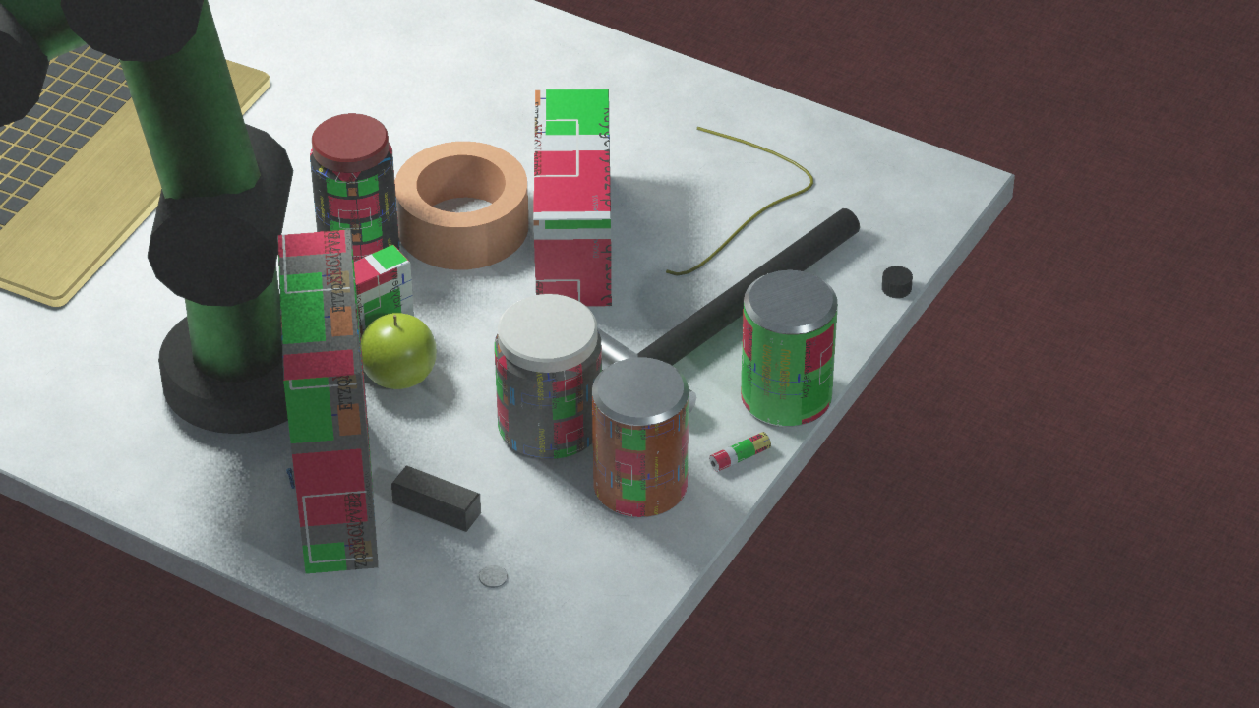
Seen from the camera, the battery @ (740,451) lies at a depth of 239 centimetres.
From where the picture was taken, the coin @ (493,576) is about 231 centimetres away.
Measured from the camera, the box @ (572,195) is 249 centimetres away.
The real-world distance between the battery @ (740,451) and the box @ (572,195) is approximately 27 centimetres.
Of the jar @ (355,182) and the spot at (803,483), the more distant from the viewpoint is the spot at (803,483).
Looking through the camera, the spot at (518,196) is about 257 centimetres away.
The range from the camera to the spot at (520,163) is 260 centimetres.
